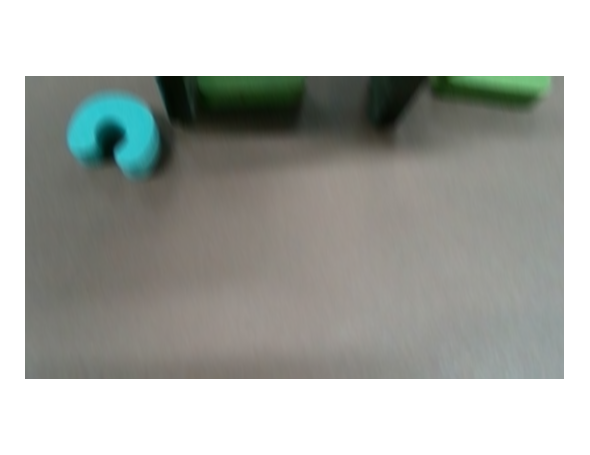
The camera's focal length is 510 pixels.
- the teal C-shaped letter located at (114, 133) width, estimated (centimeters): 3
